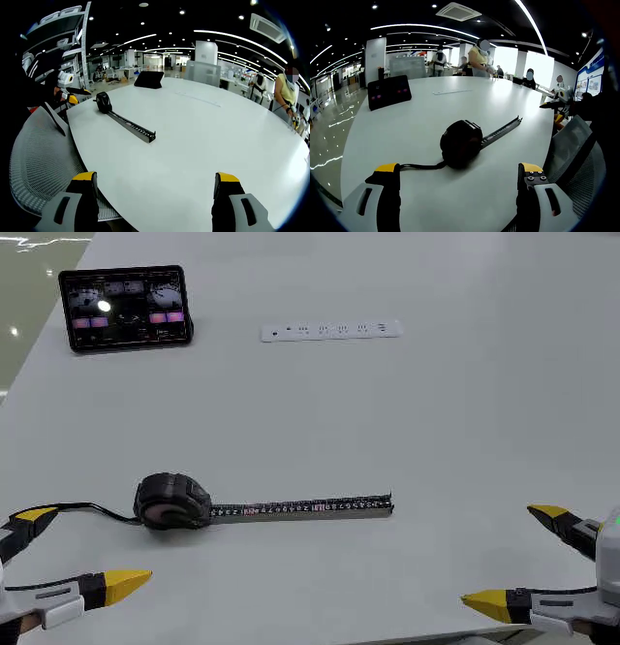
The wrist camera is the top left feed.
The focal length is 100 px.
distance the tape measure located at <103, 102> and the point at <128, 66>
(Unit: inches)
216.3

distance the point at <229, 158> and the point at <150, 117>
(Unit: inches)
11.4

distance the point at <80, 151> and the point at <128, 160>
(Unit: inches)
6.0

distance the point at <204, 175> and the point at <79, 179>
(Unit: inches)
8.6

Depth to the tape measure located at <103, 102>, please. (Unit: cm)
38.7

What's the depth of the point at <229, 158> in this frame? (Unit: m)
0.206

